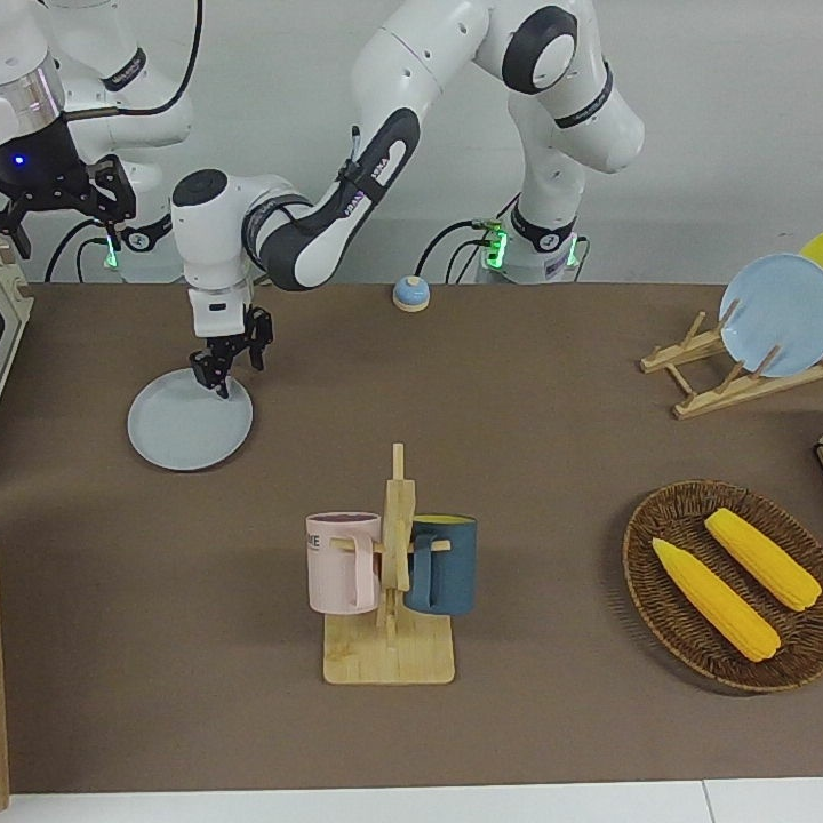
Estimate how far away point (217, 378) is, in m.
1.046
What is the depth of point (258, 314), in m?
1.059
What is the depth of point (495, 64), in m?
0.893
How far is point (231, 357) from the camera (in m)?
1.031
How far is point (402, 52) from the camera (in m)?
0.815
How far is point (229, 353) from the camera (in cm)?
102.2
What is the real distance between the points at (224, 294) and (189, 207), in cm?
12.7
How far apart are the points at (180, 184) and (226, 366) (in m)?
0.279
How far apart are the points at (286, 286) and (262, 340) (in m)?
0.239
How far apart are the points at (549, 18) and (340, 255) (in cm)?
37.6
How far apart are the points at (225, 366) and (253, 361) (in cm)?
9.1
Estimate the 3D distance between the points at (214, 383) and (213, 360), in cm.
3.5
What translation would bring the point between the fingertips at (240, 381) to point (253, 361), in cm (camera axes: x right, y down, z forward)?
1.9, -3.1, 0.8
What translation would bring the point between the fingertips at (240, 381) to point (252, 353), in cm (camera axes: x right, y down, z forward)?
1.9, -4.3, -0.6
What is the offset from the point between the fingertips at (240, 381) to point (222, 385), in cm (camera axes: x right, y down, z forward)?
-2.0, 0.9, -4.7
